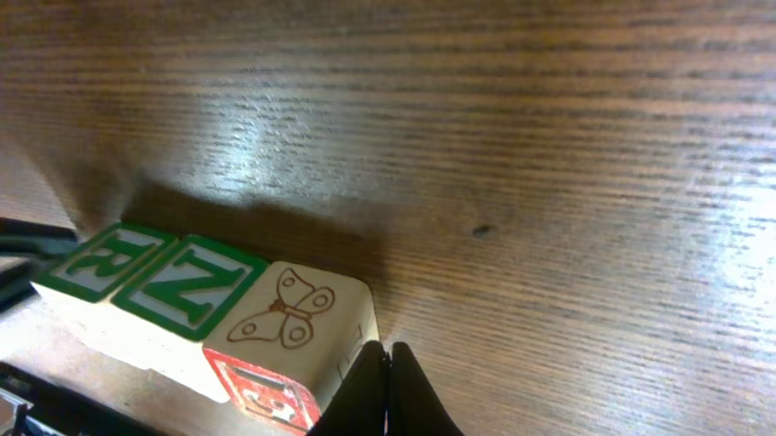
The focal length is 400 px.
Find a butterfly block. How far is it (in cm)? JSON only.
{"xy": [284, 344], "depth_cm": 8.7}
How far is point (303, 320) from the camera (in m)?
0.092
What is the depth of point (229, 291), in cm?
10.2
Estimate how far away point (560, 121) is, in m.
0.060
